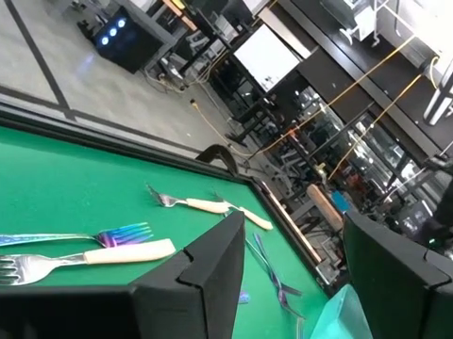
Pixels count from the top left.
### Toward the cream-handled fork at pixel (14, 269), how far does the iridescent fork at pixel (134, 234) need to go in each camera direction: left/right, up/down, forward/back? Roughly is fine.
left: 2 inches, down: 0 inches and back: 4 inches

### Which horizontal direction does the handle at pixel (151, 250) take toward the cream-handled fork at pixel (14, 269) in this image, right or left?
left

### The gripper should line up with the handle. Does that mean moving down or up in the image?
down

